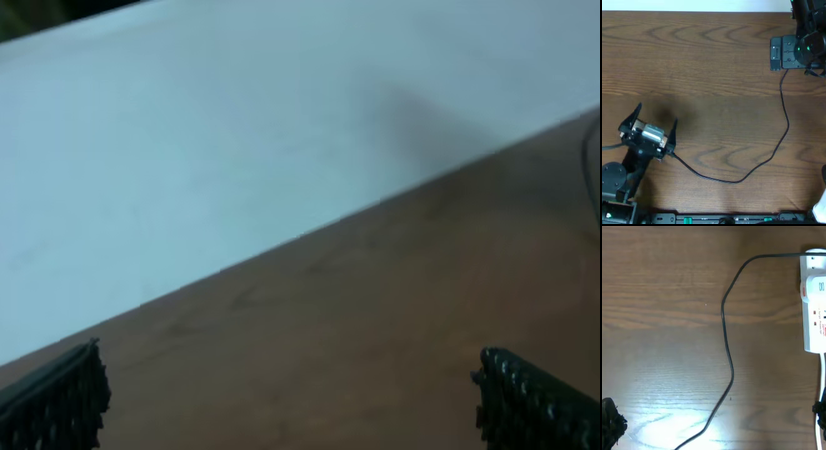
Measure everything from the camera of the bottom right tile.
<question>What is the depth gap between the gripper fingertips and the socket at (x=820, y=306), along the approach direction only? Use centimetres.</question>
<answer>31.7 centimetres.</answer>
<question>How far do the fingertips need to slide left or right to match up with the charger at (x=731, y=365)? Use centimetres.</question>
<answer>3.8 centimetres to the right.</answer>
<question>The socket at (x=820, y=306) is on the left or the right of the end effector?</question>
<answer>Right.</answer>
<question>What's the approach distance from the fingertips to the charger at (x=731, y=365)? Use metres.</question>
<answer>0.284 metres.</answer>
